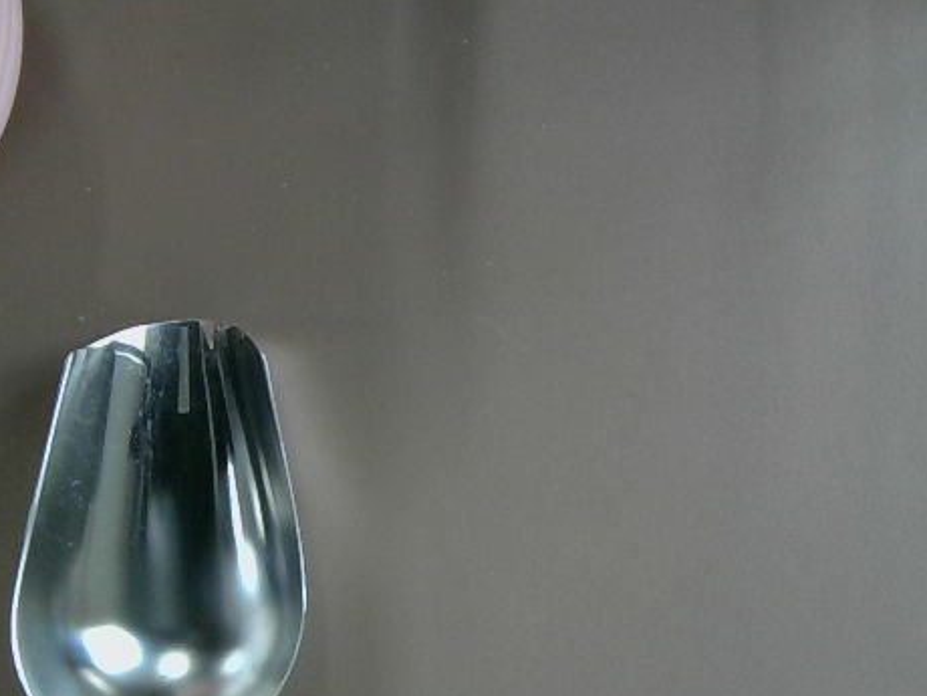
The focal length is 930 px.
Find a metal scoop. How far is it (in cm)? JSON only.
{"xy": [158, 598], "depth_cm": 32.0}
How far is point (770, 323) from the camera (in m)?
0.341
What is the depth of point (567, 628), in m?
0.345
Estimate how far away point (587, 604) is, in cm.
34.5
